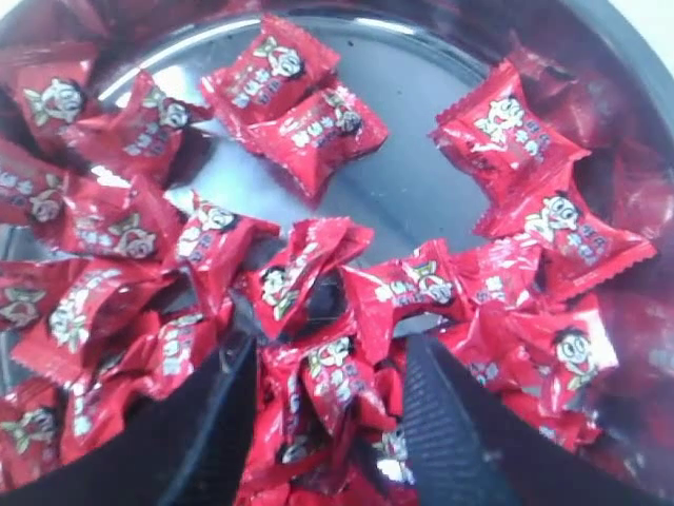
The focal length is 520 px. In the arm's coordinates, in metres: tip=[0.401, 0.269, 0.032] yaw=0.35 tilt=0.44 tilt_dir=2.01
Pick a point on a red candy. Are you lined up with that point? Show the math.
Red candy: pixel (331, 129)
Going straight down, the gripper lands at: (335, 352)
Offset right in the image ≈ -0.004 m
Offset up in the image ≈ 0.066 m
Image right, in the arm's axes = (cos(yaw), sin(yaw)) = (cos(0.35), sin(0.35)) = (0.939, 0.343)
Image up, in the arm's axes = (-sin(yaw), cos(yaw)) = (-0.343, 0.939)
Move = offset right × image right + offset up × image up = -0.004 × (0.939, 0.343) + 0.066 × (-0.343, 0.939) = (-0.026, 0.061) m
Target = tip + move = (0.401, 0.269) + (-0.026, 0.061) = (0.375, 0.330) m
Length of the move = √((-0.026)² + 0.061²) = 0.066 m
Lined up (within 0.02 m)? 0.066 ≥ 0.02, so no
